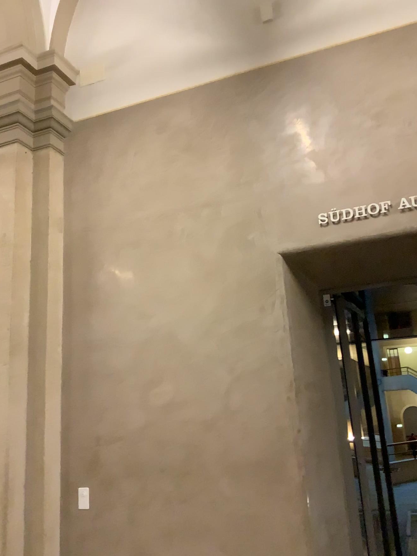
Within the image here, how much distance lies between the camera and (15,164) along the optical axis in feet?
13.7

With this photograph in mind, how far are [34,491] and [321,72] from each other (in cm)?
368

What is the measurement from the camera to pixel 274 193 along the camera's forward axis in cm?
361

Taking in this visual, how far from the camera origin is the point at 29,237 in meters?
4.01

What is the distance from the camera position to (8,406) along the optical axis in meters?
3.70

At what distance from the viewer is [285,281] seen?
3468 millimetres

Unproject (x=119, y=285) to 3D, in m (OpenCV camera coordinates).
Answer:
(-0.69, 0.06, 3.93)

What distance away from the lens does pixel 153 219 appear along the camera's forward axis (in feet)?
12.9

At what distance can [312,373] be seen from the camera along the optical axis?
355 cm

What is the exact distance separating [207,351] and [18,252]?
5.57ft

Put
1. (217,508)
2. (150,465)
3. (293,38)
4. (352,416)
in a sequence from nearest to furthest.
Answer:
(217,508) → (150,465) → (293,38) → (352,416)

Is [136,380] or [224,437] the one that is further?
[136,380]

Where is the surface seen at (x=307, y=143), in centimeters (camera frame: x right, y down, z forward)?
(71, -96, 359)

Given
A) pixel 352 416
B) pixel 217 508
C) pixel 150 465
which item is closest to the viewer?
pixel 217 508

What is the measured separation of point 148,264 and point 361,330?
6.84 ft

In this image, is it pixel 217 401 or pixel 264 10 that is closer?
pixel 217 401

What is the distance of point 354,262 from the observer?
352 centimetres

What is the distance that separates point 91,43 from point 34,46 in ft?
1.65

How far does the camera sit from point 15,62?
14.2ft

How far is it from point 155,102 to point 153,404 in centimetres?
241

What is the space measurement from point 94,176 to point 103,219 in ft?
1.34

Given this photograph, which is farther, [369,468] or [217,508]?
[369,468]

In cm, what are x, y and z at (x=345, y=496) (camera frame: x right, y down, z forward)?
(97, 155, 359)
